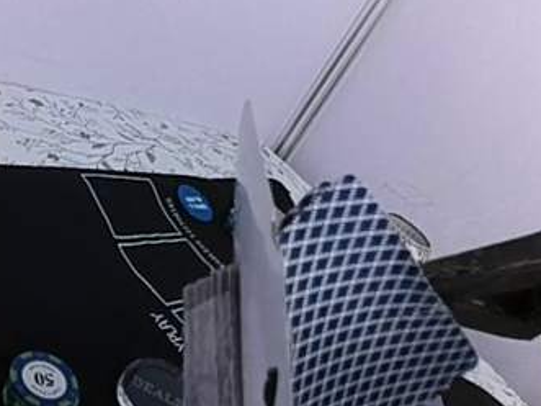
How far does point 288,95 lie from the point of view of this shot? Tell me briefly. Depth: 100.2cm.
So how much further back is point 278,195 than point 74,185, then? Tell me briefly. 30.5cm.
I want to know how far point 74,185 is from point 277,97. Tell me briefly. Roughly 58.3cm.
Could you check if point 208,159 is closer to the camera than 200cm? Yes
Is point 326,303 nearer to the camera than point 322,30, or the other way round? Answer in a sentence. Point 326,303 is closest.
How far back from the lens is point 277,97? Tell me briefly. Roughly 98.5cm.
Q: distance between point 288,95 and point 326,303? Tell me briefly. ~91.5cm
